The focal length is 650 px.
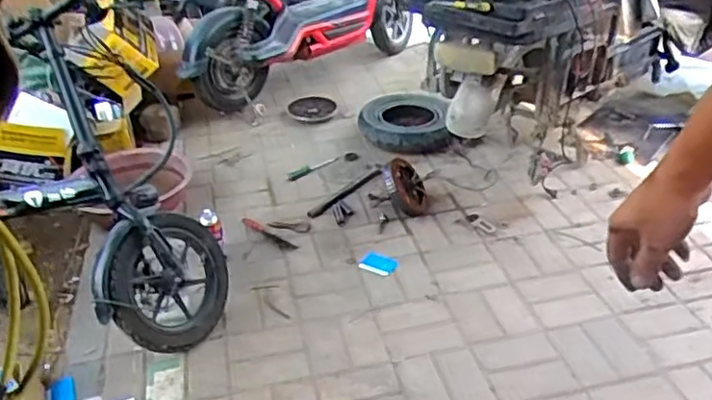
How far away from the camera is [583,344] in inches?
63.01

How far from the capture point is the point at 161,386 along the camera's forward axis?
1.53 m

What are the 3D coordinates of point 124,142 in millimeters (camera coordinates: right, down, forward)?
(-855, -212, 2419)

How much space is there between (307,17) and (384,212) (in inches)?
40.18

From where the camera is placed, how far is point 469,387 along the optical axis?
1.50 m

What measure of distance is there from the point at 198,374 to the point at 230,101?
1469 millimetres

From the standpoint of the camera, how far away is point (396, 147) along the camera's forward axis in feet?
7.92

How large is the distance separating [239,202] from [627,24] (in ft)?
4.59

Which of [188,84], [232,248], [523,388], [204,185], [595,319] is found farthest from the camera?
[188,84]

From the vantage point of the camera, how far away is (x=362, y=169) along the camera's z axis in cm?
234.8

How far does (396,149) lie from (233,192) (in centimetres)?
61.9

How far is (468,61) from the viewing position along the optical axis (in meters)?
1.67

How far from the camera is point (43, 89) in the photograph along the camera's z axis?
2131mm

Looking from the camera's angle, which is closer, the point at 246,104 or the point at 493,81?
the point at 493,81

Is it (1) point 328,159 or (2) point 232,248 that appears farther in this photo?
(1) point 328,159

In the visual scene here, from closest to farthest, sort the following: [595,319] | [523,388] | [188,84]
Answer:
1. [523,388]
2. [595,319]
3. [188,84]

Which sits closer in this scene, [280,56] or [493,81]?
[493,81]

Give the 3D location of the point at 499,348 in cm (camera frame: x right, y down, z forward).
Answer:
(35.5, 36.7, 161.0)

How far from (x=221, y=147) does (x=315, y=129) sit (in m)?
0.38

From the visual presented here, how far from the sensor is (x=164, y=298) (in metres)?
1.64

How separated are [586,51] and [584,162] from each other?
0.58 metres

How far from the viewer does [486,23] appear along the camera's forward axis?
5.022ft

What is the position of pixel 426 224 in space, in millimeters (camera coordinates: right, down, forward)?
(225, 78, 2077)
